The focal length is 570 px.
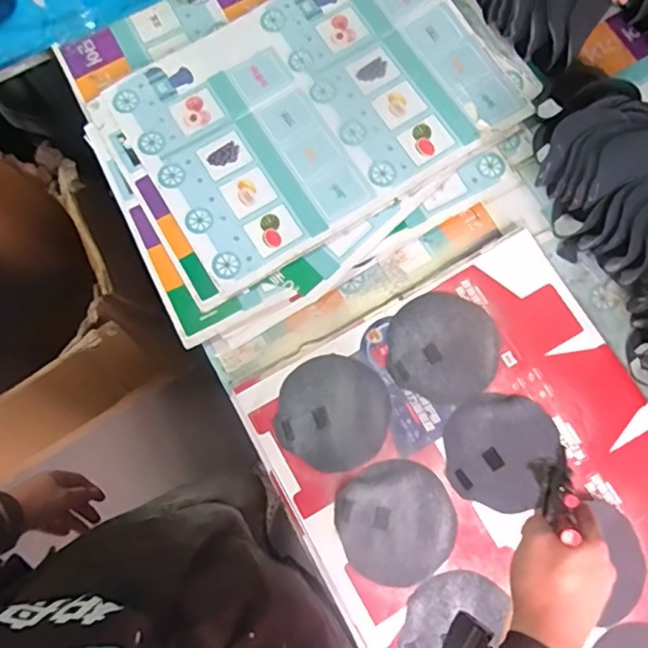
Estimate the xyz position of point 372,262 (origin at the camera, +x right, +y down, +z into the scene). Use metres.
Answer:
(0.069, -0.087, 0.802)

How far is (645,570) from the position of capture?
678 mm

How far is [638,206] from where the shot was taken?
69.5cm

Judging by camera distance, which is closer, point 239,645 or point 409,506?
point 239,645

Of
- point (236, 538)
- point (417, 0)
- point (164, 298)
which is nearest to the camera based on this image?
point (236, 538)

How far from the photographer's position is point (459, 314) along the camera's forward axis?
2.534 feet

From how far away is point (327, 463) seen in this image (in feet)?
2.38

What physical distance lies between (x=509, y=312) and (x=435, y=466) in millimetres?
232

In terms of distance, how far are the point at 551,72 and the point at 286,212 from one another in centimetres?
44.4

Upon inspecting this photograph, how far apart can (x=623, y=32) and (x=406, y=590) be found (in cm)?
89.7

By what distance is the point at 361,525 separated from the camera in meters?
0.71

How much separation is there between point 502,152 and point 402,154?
0.15m

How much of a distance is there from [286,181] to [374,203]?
0.13 meters

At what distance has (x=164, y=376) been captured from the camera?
1.53 meters

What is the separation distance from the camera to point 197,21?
92.8cm

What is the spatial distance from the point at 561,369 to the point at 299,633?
0.47 meters

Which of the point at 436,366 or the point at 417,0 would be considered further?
the point at 417,0

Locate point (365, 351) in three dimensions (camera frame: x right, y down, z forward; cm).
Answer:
(5.7, 3.7, 76.6)

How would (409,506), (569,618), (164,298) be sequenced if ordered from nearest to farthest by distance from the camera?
(569,618)
(409,506)
(164,298)

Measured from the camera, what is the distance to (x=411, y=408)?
744 mm

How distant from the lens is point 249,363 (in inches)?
30.52

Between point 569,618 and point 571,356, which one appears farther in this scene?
point 571,356

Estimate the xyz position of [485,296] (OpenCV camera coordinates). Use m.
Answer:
(0.223, -0.038, 0.775)
